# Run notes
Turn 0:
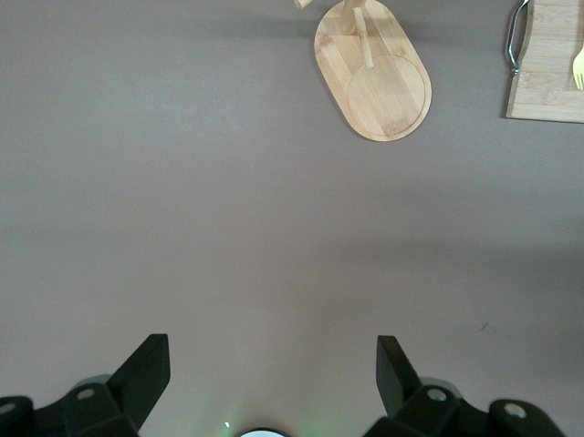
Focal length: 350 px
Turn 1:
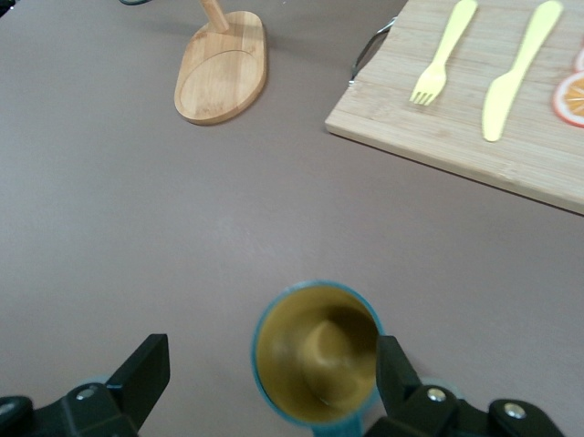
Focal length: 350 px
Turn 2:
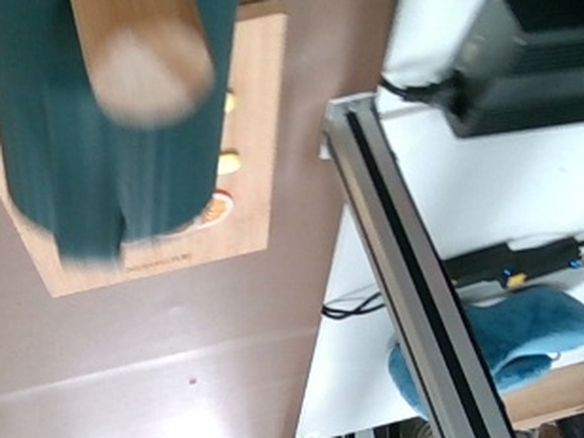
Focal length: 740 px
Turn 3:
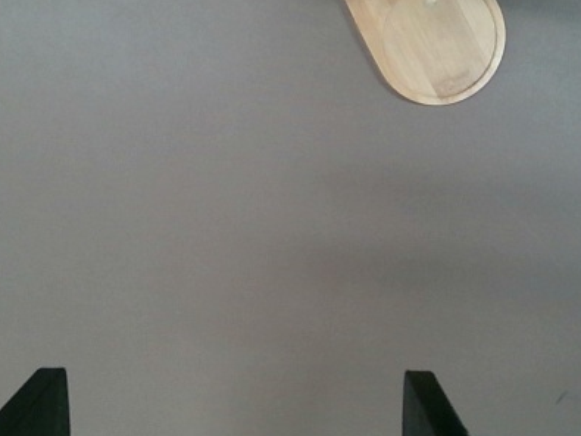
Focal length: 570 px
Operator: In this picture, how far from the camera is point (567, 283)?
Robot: 66.1 centimeters.
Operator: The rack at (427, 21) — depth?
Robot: 58.3 centimeters.
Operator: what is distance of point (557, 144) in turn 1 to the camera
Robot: 29.5 centimeters.
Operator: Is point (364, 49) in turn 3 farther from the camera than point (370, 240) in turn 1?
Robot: Yep.
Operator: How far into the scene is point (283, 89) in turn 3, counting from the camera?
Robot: 60.2 centimeters.
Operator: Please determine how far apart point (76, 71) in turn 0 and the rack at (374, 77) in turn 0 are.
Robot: 46.9 centimeters.
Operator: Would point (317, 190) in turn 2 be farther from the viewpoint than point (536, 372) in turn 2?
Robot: Nope.
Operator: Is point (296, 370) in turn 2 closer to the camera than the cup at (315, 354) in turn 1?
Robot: Nope.
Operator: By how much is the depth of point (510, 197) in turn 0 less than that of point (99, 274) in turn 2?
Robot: 18.6 centimeters.
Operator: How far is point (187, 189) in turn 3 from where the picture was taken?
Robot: 62.1 centimeters.
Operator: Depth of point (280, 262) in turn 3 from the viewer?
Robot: 64.3 centimeters.
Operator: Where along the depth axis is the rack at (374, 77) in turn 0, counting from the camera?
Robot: 53.5 centimeters.
